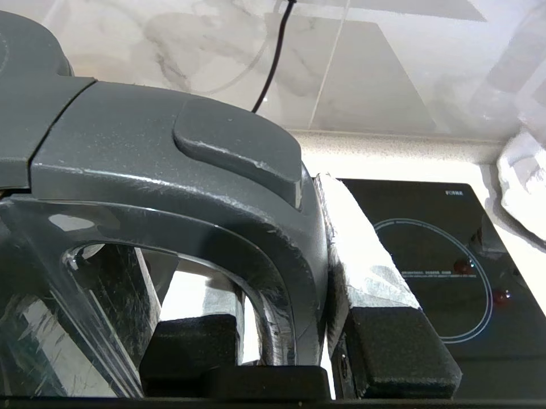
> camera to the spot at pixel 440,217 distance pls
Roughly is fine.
Its depth is about 60 centimeters.
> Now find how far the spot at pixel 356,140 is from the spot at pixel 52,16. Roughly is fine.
The distance is about 48 centimeters.
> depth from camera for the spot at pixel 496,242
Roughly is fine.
The spot at pixel 496,242 sits about 59 centimeters away.
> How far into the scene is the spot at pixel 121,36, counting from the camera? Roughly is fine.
45 centimeters or so.
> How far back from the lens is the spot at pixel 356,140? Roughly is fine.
The depth is 65 centimeters.
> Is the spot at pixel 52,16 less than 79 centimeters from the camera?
Yep
